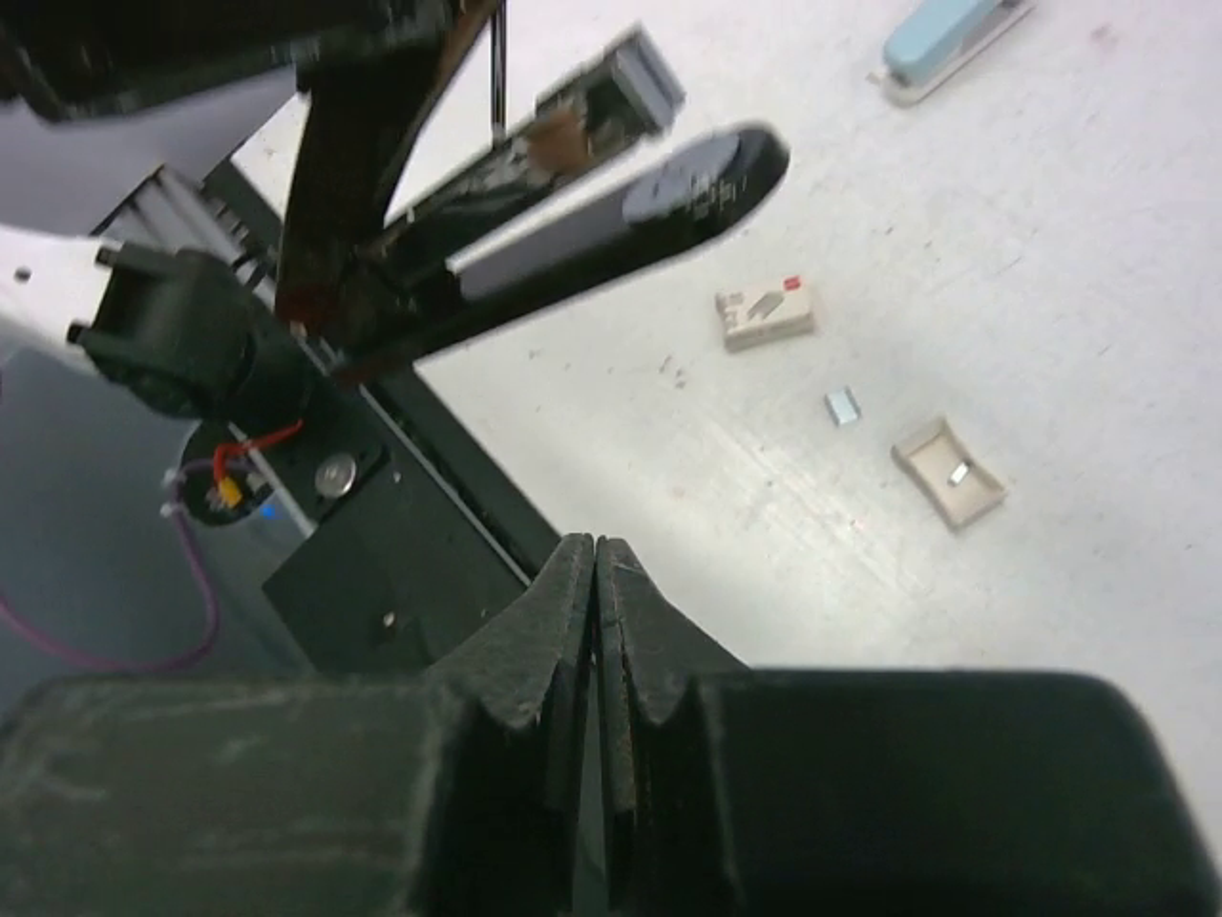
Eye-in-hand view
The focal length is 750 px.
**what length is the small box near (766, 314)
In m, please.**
0.05

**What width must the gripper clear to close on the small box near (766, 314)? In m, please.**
0.03

